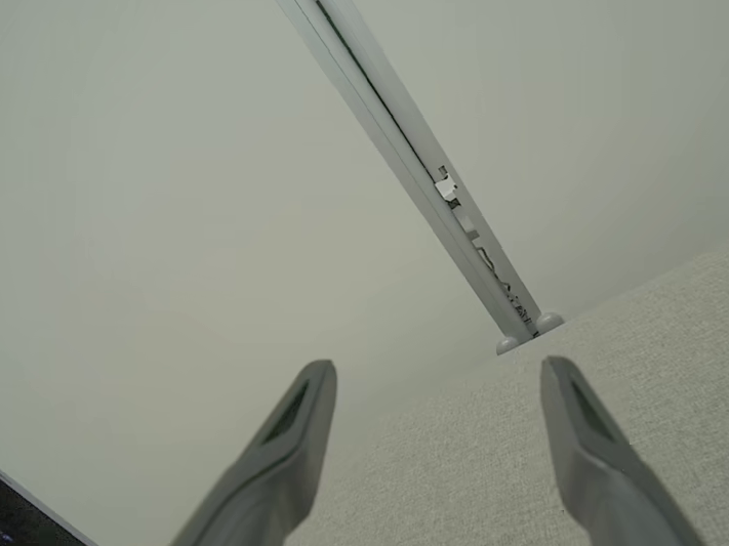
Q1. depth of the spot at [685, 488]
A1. About 21.1 cm from the camera.

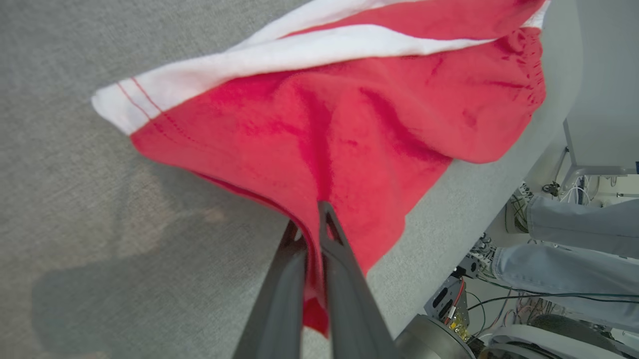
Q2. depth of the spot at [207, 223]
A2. About 13.5 cm from the camera.

